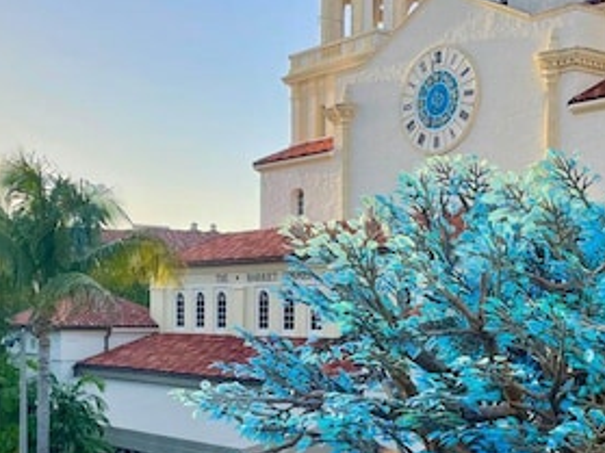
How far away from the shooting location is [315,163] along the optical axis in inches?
1461

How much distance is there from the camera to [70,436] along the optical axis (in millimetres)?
23022

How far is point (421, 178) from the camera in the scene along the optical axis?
1216 centimetres

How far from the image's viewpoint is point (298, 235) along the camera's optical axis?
46.3 ft

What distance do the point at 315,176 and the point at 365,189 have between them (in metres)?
3.06

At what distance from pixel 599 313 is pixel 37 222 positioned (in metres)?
14.5

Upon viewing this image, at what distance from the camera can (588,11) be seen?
29277 mm

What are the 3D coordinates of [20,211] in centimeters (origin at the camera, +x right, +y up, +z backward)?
(-592, 32, -2157)

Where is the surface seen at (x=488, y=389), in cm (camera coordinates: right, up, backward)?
(181, -158, -1007)

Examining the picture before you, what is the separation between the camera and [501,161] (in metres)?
30.2

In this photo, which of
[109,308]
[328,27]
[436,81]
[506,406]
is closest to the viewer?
[506,406]

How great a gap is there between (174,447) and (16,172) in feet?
30.9

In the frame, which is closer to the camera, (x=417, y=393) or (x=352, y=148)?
(x=417, y=393)

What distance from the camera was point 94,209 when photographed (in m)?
21.8

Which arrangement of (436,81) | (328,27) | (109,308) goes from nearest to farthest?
(109,308) → (436,81) → (328,27)

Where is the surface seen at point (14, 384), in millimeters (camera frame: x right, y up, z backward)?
(-7112, -3882, -24913)

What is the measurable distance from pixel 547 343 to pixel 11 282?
1459 cm

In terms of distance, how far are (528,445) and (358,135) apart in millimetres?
25518

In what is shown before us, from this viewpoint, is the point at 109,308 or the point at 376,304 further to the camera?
the point at 109,308

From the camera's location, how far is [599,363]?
29.8 feet

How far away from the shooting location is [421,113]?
33.0 metres

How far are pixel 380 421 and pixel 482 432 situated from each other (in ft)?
3.67

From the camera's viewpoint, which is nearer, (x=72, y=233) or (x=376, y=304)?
(x=376, y=304)
